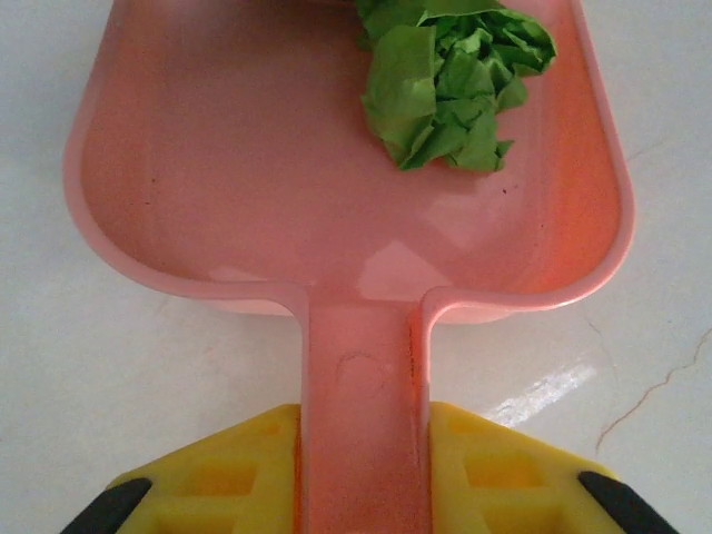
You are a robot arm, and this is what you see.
For the spot at (x=476, y=445) versus the green paper scrap near (x=451, y=83), the deeper object is the green paper scrap near (x=451, y=83).
Between the spot at (x=356, y=357) and the pink dustpan near (x=224, y=156), the greater distance from the camera belongs to the pink dustpan near (x=224, y=156).
Checking the spot at (x=95, y=367) against the spot at (x=65, y=174), the farther from the camera turns out to be the spot at (x=95, y=367).
The distance separating the pink dustpan near (x=224, y=156) and the green paper scrap near (x=451, y=83) is roughly 3 inches.
Relative to the camera, the spot at (x=527, y=201) sits at a depth of 6 inches.
From where the picture was taken, the spot at (x=684, y=491) is about 6 inches away.
From the viewpoint of this photo, the spot at (x=517, y=248) is 6 inches away.
